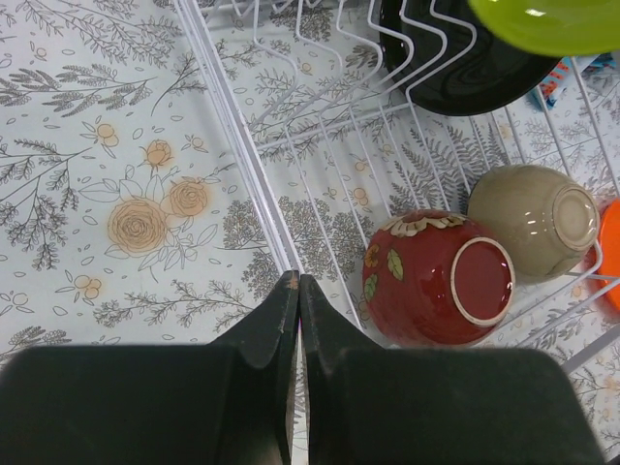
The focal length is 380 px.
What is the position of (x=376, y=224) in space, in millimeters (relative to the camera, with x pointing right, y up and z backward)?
(64, 10, -331)

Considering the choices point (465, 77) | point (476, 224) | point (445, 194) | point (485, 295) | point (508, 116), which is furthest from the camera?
point (508, 116)

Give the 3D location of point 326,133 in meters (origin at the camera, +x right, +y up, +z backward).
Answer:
(0.021, 0.088, -0.325)

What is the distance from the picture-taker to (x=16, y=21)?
25.9 centimetres

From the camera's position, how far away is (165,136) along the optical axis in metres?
0.282

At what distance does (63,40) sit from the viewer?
26.7 cm

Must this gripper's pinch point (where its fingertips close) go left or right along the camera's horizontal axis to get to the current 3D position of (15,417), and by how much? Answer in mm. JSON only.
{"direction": "left", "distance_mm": 21}

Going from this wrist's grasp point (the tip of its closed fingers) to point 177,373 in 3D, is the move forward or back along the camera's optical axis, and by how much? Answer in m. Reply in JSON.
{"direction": "back", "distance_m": 0.118}

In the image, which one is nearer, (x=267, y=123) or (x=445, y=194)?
(x=267, y=123)

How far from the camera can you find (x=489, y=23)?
0.242 meters

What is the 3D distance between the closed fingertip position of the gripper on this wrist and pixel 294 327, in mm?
58

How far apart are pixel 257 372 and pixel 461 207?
1.183 feet

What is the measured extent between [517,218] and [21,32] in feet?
1.274

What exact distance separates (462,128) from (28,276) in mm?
384

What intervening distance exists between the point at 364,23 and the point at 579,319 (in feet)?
1.220

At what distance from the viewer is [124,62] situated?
0.279 metres

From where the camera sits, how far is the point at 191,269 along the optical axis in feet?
0.913

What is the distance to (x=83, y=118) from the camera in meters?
0.266

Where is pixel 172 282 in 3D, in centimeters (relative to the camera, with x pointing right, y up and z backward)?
(-9.3, -3.3, -27.3)

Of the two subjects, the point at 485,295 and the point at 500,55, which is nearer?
the point at 485,295

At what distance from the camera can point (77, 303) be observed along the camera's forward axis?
253 mm

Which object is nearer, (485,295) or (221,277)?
(485,295)

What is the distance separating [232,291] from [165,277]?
50 millimetres

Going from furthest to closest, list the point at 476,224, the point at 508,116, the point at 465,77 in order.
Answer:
1. the point at 508,116
2. the point at 465,77
3. the point at 476,224

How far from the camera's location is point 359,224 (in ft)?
1.061

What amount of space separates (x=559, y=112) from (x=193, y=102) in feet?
1.295

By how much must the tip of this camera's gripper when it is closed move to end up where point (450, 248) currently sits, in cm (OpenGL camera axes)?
(9.9, 1.0, -10.1)
